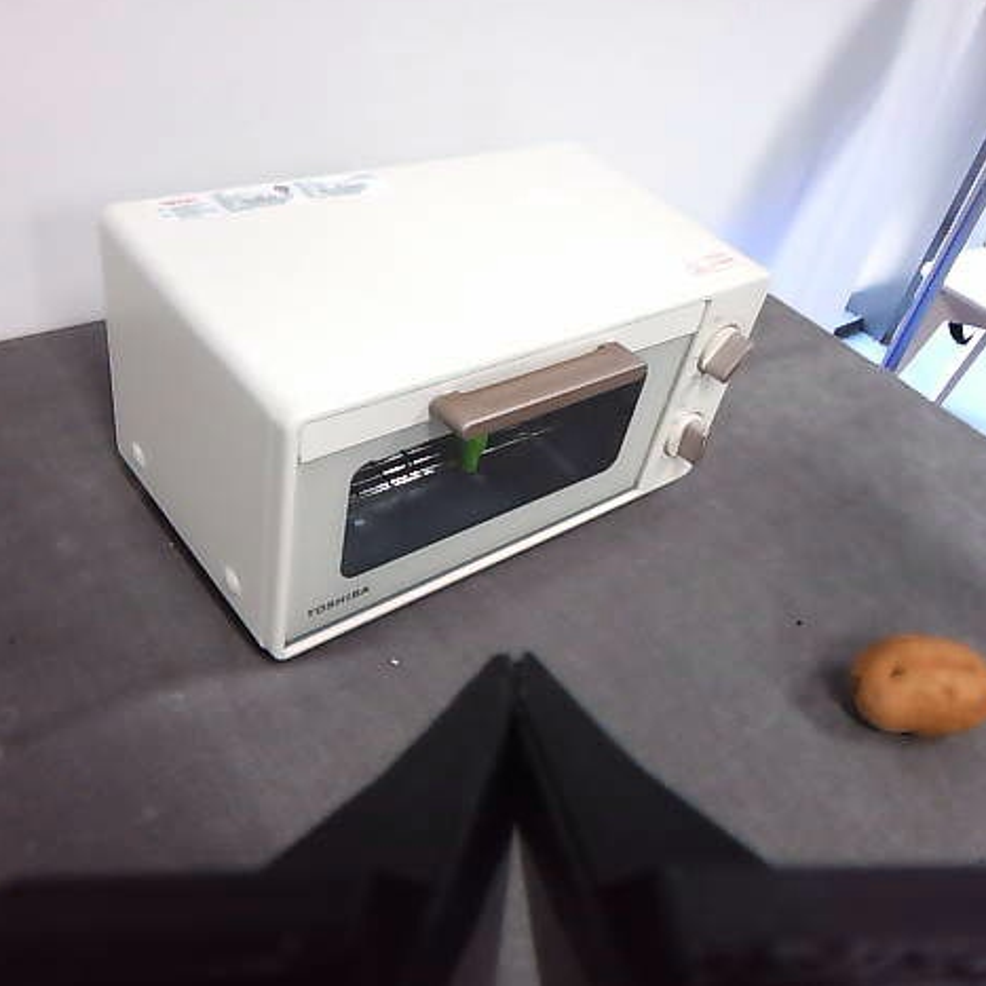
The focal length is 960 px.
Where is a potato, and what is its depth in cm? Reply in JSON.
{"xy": [923, 689], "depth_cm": 59.5}
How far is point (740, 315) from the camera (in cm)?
63.2
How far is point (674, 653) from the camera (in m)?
0.640
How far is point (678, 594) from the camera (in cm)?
68.3
